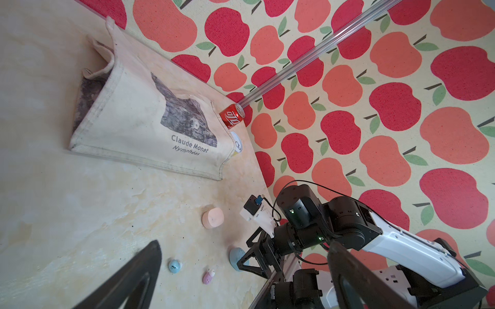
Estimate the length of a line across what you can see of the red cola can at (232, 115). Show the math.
Actual span ≈ 6.2 cm
Opposite edges: (227, 107), (238, 123)
Span in pixels = √((238 − 227)² + (123 − 107)²) = 19 px
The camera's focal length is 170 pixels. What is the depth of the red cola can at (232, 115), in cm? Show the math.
Distance from the camera = focal length × actual span ÷ span in pixels = 170 × 6.2 ÷ 19 = 55.5 cm
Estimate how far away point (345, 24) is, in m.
0.778
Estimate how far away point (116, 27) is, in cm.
35.1
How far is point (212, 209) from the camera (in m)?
0.426
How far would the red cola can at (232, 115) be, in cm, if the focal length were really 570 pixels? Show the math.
Distance from the camera = focal length × actual span ÷ span in pixels = 570 × 6.2 ÷ 19 = 186.0 cm
